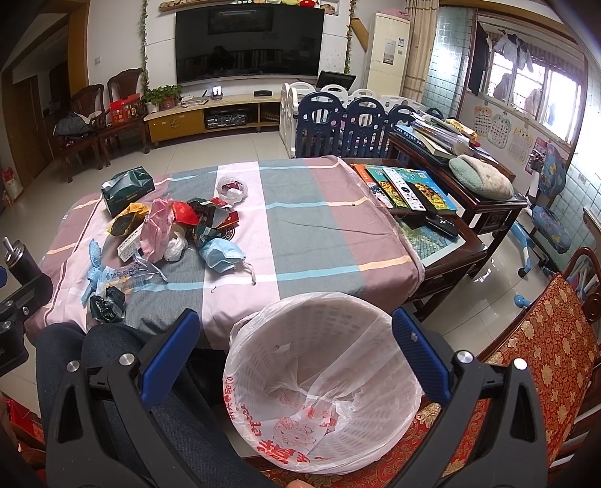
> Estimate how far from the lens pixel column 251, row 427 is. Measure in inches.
about 8.7 in
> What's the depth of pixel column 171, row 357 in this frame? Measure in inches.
about 3.0 in
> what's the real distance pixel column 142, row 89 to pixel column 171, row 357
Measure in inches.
about 121.9 in
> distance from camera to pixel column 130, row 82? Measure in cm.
about 165.6 cm
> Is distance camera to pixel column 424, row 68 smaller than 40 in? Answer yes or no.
no
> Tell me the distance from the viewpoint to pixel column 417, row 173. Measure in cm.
about 71.6 cm
